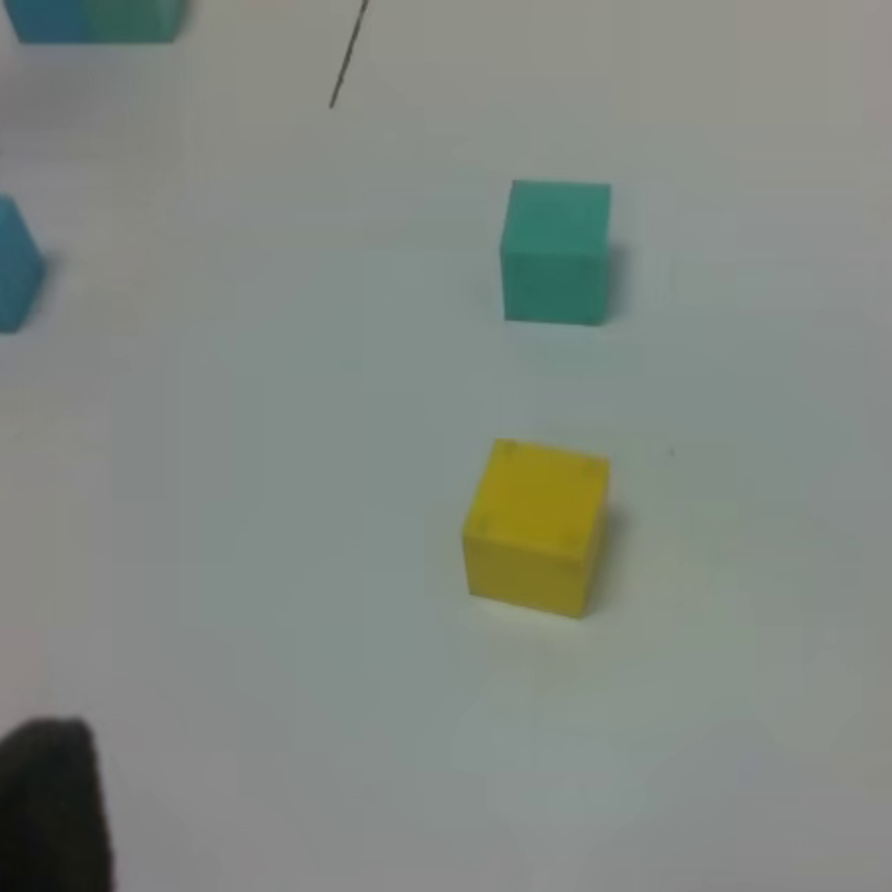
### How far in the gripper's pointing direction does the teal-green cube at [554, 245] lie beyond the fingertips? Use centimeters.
36.1

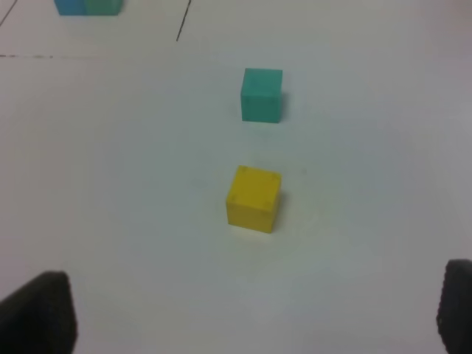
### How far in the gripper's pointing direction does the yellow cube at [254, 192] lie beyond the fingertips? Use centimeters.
25.3

